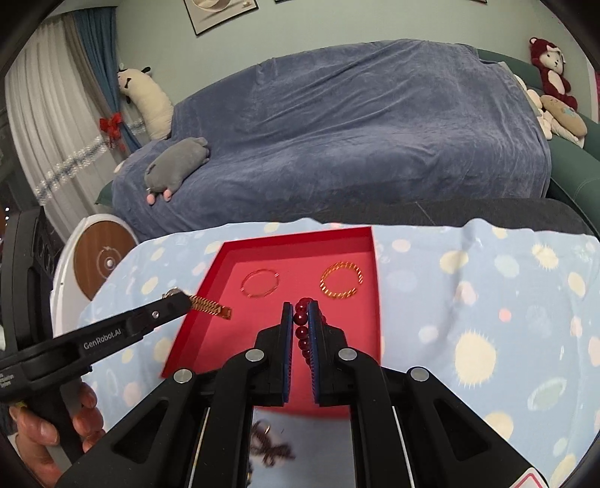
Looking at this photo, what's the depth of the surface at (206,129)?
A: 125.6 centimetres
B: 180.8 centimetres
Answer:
A
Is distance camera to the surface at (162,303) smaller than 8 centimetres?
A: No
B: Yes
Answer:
A
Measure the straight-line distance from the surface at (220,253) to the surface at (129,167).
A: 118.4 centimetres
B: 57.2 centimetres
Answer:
A
